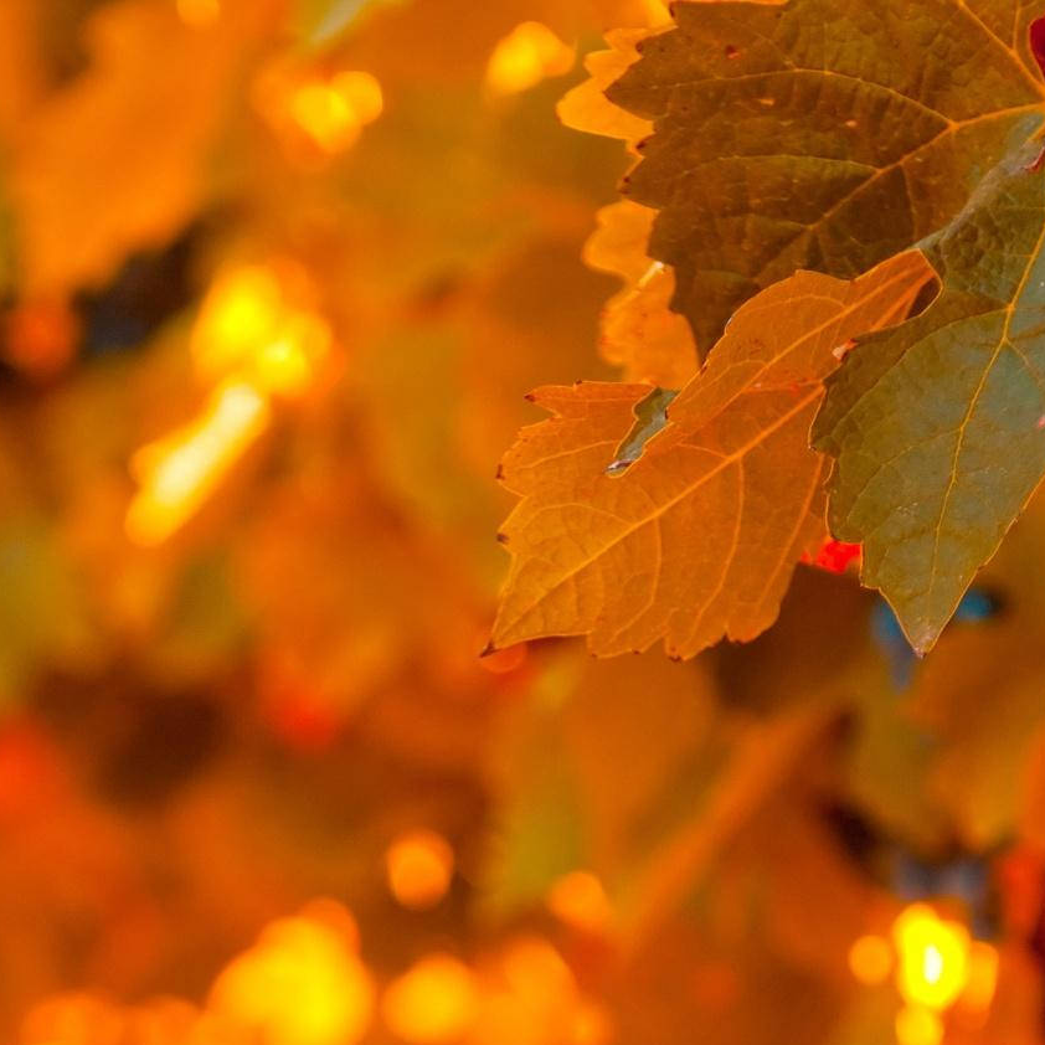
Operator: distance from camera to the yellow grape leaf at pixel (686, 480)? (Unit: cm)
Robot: 50.8 cm.
